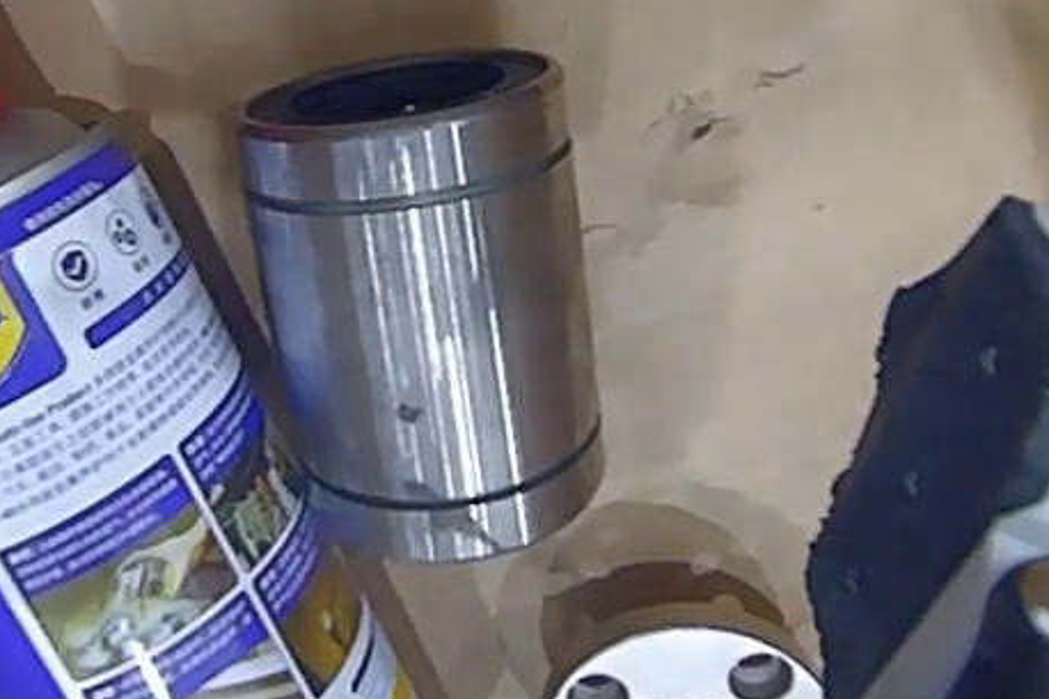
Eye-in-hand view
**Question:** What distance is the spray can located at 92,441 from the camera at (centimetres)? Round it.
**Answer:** Maybe 15 cm.

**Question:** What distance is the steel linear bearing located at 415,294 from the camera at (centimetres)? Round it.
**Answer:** Maybe 15 cm.

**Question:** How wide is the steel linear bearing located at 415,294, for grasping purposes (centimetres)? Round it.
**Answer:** The steel linear bearing located at 415,294: about 5 cm.

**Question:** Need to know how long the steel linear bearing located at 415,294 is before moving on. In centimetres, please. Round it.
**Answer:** About 8 cm.

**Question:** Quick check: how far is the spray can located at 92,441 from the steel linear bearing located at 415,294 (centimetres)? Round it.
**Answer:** Roughly 5 cm.

